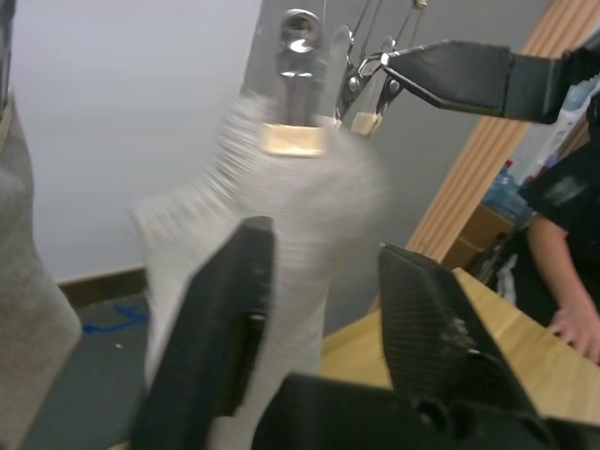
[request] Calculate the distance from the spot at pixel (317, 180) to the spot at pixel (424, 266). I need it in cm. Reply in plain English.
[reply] 4.6 cm or so.
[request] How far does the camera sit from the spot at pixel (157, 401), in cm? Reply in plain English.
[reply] The camera is 4.9 cm from the spot at pixel (157, 401).
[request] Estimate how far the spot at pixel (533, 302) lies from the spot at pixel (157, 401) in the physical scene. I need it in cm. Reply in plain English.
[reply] Roughly 97.3 cm in a straight line.
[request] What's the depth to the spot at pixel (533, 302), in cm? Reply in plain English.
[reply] 83.6 cm from the camera.
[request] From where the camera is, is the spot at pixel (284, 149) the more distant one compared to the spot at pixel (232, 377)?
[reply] Yes
